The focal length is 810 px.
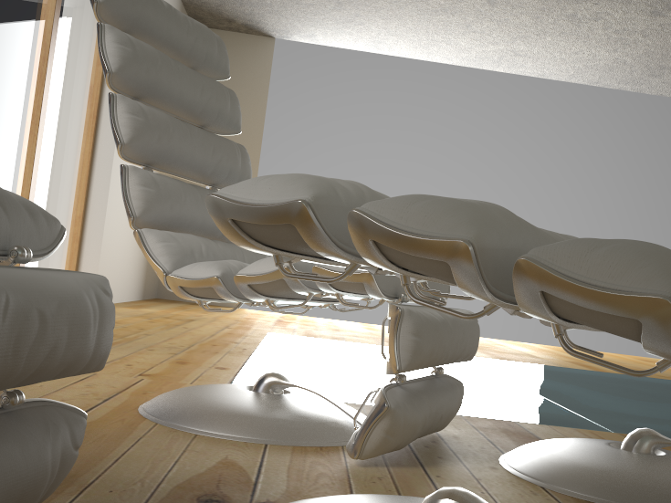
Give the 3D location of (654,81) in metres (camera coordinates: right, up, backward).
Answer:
(2.82, 1.51, -7.05)

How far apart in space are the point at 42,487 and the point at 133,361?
5.67ft

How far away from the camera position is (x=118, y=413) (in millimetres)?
1712

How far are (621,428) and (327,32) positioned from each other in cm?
528

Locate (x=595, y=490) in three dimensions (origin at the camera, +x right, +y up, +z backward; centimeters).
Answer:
(46, -43, -142)

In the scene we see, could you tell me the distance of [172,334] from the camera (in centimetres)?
376

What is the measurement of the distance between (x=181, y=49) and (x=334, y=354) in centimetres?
196

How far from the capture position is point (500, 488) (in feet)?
4.66

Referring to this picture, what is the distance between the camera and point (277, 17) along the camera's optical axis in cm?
677

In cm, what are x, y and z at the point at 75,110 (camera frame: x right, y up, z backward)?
(-150, 82, -477)

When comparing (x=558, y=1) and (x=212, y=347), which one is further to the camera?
(x=558, y=1)

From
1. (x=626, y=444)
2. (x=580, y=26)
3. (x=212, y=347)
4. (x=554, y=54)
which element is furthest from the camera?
(x=554, y=54)

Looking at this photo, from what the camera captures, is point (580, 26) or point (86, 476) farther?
point (580, 26)

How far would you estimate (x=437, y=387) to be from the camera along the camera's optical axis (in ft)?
5.80

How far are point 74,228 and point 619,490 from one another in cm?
424

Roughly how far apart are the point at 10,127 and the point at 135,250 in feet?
7.77

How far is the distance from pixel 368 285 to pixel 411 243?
0.83 meters

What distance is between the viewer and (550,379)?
378 cm

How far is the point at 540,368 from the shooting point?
4.40m

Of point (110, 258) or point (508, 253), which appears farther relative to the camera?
point (110, 258)

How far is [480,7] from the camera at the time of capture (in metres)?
5.87

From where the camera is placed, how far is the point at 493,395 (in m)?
2.83

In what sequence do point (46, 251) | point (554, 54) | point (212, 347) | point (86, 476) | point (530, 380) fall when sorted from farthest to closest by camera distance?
point (554, 54) → point (530, 380) → point (212, 347) → point (86, 476) → point (46, 251)
